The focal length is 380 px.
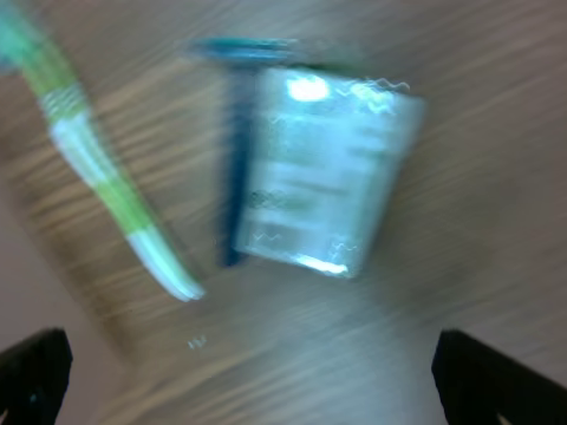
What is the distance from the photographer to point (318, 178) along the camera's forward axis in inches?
6.70

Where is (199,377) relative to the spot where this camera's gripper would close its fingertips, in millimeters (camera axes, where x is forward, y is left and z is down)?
(139, 43, 68)

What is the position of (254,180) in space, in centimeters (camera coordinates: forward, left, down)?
(17.3, 1.3, -1.5)

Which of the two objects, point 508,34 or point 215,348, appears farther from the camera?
point 215,348

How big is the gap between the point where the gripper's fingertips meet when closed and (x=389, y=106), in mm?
115

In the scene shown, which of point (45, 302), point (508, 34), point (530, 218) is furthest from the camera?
point (45, 302)

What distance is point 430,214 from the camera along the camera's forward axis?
0.660 feet

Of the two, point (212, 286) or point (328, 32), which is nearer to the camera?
point (328, 32)

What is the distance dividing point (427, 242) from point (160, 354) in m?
0.168

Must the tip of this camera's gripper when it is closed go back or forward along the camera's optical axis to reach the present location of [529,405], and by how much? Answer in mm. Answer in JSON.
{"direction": "back", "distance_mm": 27}

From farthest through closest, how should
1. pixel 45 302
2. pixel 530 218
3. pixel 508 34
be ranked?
1. pixel 45 302
2. pixel 530 218
3. pixel 508 34

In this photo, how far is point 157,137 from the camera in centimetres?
19.6

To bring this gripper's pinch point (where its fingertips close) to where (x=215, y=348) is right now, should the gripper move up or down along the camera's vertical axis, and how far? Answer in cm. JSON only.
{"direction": "down", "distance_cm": 4.8}

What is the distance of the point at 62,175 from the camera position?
0.666 ft

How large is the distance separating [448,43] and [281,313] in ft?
0.522

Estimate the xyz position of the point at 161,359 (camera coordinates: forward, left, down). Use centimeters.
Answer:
(23.1, 7.6, 9.1)

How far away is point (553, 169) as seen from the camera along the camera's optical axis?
19.3 centimetres

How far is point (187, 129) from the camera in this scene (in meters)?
0.194

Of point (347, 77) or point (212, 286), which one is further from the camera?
point (212, 286)

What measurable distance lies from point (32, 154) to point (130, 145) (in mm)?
59

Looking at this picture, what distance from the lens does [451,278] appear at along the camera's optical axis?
0.210 meters

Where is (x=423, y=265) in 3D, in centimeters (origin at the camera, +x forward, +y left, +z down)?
(20.8, -7.2, 2.7)

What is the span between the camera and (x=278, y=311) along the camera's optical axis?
0.719 ft

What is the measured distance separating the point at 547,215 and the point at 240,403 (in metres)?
0.198

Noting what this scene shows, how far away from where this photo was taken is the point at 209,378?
0.765 feet

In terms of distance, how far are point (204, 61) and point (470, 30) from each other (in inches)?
4.82

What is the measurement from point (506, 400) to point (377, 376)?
0.544ft
